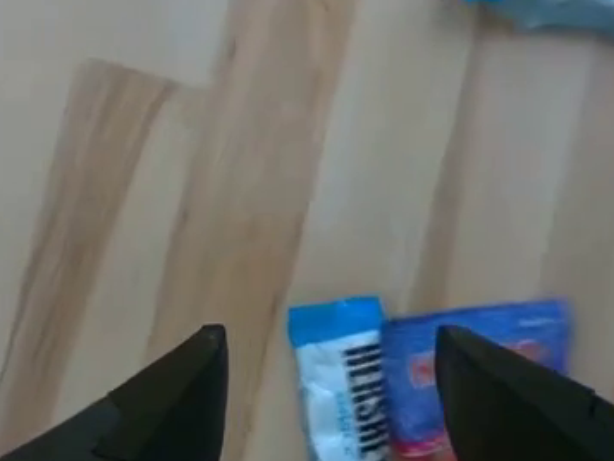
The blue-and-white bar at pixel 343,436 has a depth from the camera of 18.8 centimetres.
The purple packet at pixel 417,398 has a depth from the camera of 19.6 centimetres.
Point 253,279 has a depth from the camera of 19.2 centimetres.
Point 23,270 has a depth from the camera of 17.8 centimetres.
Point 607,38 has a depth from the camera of 21.4 centimetres.
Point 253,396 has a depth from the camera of 19.2 centimetres.
